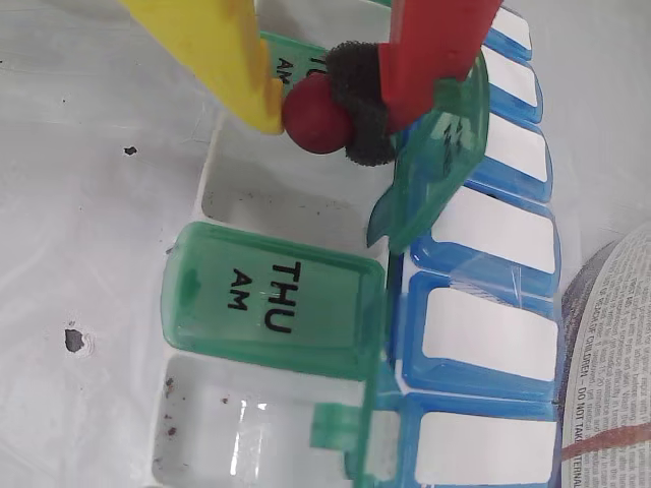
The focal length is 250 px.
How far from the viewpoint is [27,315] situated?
0.117 metres

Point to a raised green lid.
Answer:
(438, 168)

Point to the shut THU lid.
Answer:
(274, 299)

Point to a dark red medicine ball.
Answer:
(317, 121)
